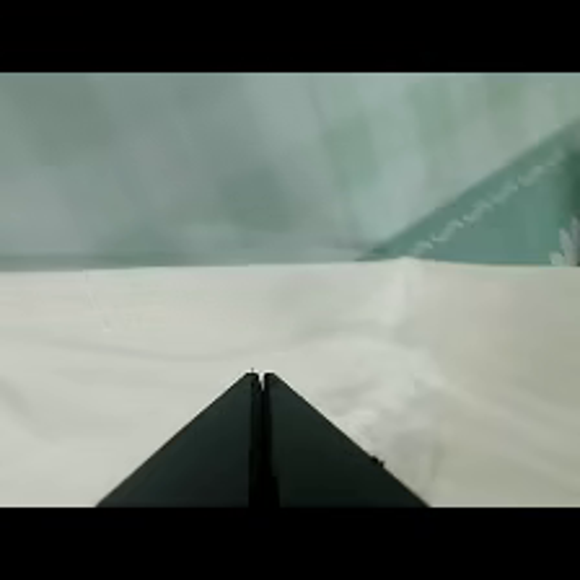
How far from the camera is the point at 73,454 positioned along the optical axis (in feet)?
1.079

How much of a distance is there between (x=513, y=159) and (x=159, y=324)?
0.305 meters

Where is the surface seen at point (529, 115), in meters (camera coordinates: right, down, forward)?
(0.197, -0.141, 0.473)

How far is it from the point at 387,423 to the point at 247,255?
0.168 meters

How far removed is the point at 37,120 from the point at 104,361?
0.124m

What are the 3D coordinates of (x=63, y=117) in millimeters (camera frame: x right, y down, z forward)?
(-94, -83, 283)

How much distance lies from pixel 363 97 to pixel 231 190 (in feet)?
0.349

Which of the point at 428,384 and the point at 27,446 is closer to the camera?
the point at 27,446

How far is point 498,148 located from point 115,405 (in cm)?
32.9

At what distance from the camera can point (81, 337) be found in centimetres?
31.6

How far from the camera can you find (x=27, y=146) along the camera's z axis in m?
0.278

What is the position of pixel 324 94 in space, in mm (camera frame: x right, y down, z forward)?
(32, -120, 361)

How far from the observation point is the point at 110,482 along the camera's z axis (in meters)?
0.343

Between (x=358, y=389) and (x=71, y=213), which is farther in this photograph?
(x=358, y=389)

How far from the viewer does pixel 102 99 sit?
0.953 ft

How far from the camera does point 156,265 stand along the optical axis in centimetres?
32.9

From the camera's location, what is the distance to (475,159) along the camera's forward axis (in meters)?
0.448

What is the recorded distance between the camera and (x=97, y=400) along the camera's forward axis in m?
0.329

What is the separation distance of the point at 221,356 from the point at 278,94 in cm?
15.2

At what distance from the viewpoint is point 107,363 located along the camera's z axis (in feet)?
1.075

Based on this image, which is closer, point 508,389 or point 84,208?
point 84,208
